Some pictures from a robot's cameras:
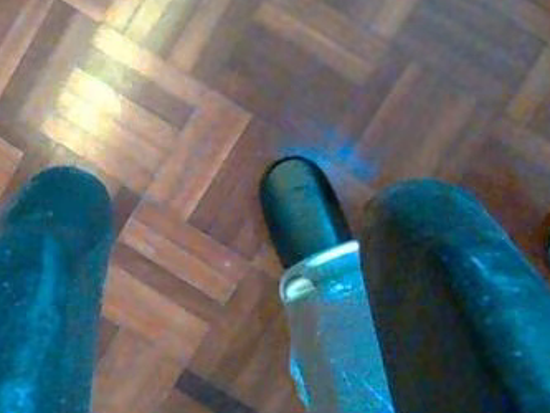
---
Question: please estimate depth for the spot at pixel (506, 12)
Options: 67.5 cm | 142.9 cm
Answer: 67.5 cm

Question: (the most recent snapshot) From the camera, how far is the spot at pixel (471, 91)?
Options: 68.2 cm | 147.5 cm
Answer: 68.2 cm

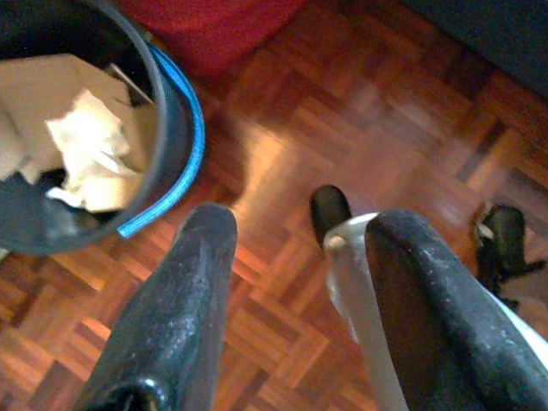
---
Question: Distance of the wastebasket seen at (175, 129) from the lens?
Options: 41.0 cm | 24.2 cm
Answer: 41.0 cm

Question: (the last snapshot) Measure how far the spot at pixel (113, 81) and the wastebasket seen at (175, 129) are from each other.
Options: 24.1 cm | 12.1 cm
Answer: 12.1 cm

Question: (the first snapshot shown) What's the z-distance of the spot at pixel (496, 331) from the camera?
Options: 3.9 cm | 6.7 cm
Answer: 6.7 cm

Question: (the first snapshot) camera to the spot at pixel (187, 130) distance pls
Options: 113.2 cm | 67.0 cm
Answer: 67.0 cm

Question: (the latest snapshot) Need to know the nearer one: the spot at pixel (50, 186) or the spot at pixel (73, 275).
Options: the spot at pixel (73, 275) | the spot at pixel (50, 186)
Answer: the spot at pixel (50, 186)

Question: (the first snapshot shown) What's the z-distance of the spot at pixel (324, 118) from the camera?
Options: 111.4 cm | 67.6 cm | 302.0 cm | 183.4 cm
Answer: 67.6 cm

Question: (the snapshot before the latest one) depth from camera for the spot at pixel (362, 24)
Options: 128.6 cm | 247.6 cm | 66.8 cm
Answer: 66.8 cm

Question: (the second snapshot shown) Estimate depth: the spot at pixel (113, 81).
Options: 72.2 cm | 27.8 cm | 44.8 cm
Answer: 44.8 cm

